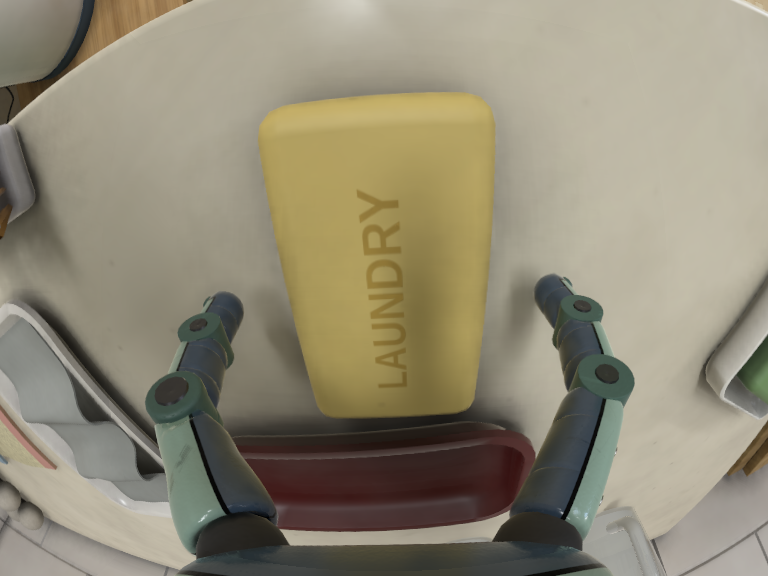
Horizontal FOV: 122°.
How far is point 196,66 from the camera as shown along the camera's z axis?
83 mm

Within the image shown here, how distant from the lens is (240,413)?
0.159 m

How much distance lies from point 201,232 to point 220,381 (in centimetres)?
6.3

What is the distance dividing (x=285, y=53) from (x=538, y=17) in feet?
0.237

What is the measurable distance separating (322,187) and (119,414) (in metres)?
0.175

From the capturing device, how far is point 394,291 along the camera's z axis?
89mm

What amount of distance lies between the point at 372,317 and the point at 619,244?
9.3cm

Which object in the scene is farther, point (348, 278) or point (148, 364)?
point (148, 364)

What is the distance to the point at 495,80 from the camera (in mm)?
86

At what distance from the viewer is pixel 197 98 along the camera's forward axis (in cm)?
8.8

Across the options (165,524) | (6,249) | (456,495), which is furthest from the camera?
(165,524)

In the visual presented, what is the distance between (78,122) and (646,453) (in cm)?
36.0

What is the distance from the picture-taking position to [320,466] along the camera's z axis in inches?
6.93

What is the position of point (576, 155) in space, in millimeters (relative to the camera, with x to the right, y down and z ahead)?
(60, -41, 96)

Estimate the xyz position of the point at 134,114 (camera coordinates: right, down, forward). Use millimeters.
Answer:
(-82, -57, 89)

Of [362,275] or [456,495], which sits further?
[456,495]

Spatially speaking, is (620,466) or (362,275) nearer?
(362,275)

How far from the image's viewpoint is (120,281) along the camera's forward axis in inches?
4.77

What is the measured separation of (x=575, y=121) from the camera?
9.1 centimetres

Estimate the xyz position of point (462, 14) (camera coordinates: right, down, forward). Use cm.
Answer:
(2.1, -7.4, 7.7)

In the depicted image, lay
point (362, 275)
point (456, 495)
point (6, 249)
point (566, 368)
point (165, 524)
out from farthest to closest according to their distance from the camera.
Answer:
1. point (165, 524)
2. point (456, 495)
3. point (6, 249)
4. point (362, 275)
5. point (566, 368)

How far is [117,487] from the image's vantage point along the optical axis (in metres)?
0.221

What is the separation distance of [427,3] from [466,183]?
0.054m
